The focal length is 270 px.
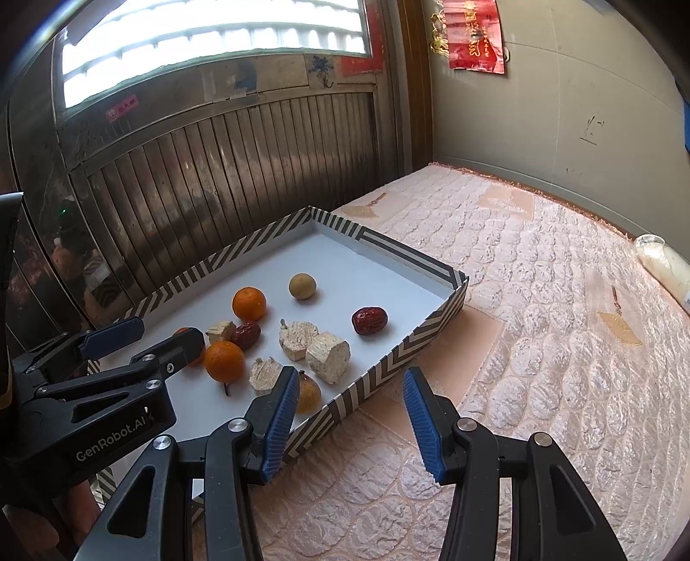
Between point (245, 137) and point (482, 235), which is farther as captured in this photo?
point (245, 137)

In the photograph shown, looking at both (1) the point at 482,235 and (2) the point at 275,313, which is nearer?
(2) the point at 275,313

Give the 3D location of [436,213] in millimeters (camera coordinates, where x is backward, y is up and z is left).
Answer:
(-362, 138, -134)

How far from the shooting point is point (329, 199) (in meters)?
0.551

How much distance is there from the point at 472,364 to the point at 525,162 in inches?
27.23

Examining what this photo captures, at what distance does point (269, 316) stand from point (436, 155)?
2.502 feet

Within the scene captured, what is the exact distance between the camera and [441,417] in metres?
0.079

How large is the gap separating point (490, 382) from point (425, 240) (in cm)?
19.7

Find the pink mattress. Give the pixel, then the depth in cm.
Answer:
(539,302), 21.7 cm

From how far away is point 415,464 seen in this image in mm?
138

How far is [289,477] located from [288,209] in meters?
0.454

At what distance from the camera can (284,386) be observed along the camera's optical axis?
0.098 meters

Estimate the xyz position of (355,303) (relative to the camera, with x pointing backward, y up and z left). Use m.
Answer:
(-0.241, 0.003, -0.009)

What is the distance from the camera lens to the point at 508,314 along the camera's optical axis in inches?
8.38

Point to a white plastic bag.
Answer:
(664,263)

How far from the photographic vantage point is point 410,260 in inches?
9.54

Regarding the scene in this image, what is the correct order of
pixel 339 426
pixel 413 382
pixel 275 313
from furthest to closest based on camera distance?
pixel 275 313 > pixel 339 426 > pixel 413 382

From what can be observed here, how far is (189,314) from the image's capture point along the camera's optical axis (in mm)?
257

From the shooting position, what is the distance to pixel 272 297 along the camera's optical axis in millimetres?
261
